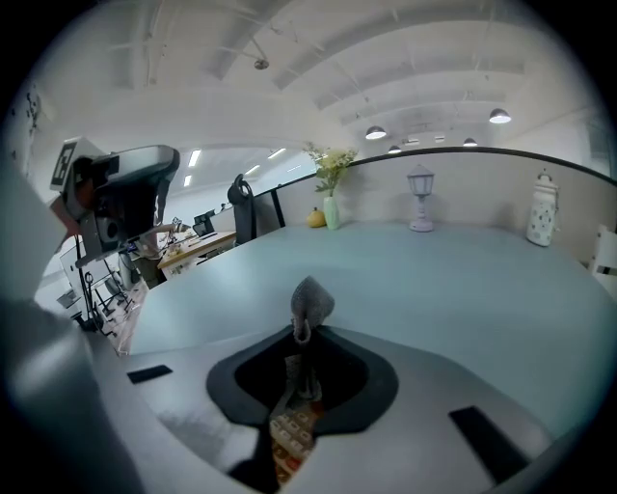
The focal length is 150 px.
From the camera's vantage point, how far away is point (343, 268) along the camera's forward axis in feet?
0.946

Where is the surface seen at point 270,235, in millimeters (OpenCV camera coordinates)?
(-195, -74, 729)

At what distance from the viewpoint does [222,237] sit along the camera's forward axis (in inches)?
48.08

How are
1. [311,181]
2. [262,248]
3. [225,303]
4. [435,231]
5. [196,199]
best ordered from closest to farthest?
[225,303]
[435,231]
[262,248]
[311,181]
[196,199]

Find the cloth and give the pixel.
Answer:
[311,301]

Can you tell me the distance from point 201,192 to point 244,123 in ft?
10.877

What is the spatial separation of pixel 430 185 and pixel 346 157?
279 mm

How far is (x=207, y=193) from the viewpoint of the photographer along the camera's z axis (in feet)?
14.373

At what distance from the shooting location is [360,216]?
0.602 meters

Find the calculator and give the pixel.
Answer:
(288, 441)

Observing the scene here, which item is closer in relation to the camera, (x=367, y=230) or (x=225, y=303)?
(x=225, y=303)

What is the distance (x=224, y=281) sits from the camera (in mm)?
351

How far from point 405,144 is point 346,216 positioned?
19.836 ft

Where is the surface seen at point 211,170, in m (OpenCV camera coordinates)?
(-3.094, -2.559, 3.801)

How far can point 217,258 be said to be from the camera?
0.578 metres

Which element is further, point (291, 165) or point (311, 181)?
point (291, 165)

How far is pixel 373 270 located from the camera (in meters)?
0.257

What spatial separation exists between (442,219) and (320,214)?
48.2 cm

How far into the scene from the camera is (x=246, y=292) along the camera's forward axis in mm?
281
